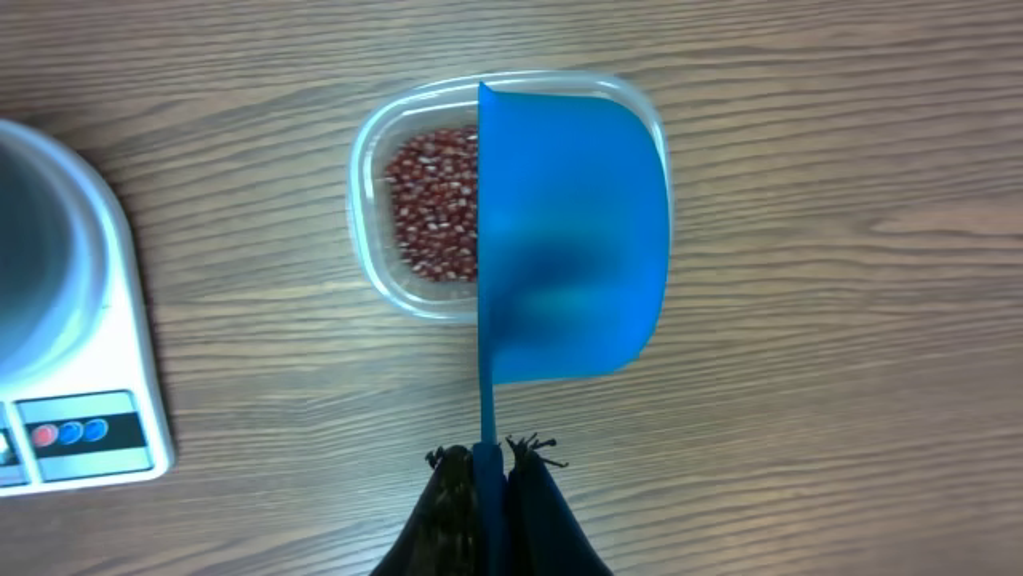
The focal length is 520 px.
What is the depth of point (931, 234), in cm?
35.2
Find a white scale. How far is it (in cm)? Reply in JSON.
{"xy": [83, 418], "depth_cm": 30.6}
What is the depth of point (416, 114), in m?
0.26
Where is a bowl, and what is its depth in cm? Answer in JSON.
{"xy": [435, 106], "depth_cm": 25.5}
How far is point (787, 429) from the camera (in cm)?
36.3
